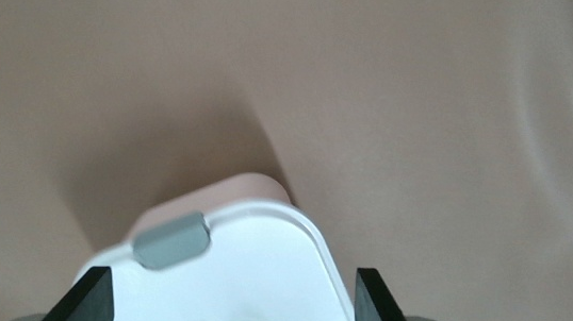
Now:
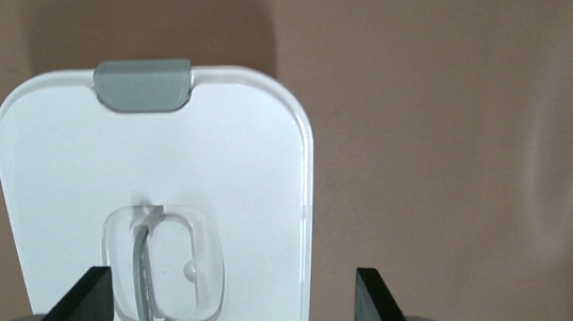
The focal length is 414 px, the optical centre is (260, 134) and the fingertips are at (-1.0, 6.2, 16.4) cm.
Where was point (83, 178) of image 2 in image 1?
out of view
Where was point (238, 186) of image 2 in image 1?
[275, 291]
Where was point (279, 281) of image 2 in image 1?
out of view
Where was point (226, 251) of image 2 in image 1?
out of view
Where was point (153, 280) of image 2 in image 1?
out of view
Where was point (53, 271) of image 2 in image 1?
out of view
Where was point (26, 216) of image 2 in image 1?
out of view
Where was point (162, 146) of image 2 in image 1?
[203, 281]
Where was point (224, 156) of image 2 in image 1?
[255, 273]
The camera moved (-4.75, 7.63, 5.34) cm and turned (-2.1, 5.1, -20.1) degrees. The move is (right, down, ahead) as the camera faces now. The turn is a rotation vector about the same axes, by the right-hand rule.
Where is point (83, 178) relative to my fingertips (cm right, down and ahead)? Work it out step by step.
Same point in image 1: out of view, so can't triangulate
Depth ≈ 30.7 cm
Right of the camera = (x - centre x) × depth / focal length = (83 - 260) × 30.7 / 414 = -13.1 cm
Down from the camera = (y - centre y) × depth / focal length = (178 - 134) × 30.7 / 414 = 3.3 cm
From the fingertips = (right, down, depth) - fingertips = (-13.1, 3.3, 30.7) - (-1.0, 6.2, 16.4) = (-12.1, -2.9, 14.3) cm
Is that point where the fingertips would close? no
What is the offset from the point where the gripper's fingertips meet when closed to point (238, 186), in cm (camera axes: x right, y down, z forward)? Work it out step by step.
Same point in image 1: (275, 291)
Lens distortion: small
Corrected for the turn = (275, 291) rotated by (2.1, -5.1, 20.1) degrees = (187, 264)
Shift in y = 264 - 186 = 78 px
Pixels from centre = 264 - 134 = 130 px
Depth = (focal length × move down - pixels from centre × move ahead) / shift = (414 × 7.63 - 130 × 5.34) / 78 = (3158.82 - 694.2) / 78 = 2464.62 / 78 = 31.6 cm
Right of the camera = (x - centre x) × depth / focal length = (238 - 260) × 31.6 / 414 = -1.7 cm
Down from the camera = (y - centre y) × depth / focal length = (186 - 134) × 31.6 / 414 = 4.0 cm
From the fingertips = (right, down, depth) - fingertips = (-1.7, 4.0, 31.6) - (-1.0, 6.2, 16.4) = (-0.7, -2.2, 15.2) cm
Is that point where the fingertips would close? no
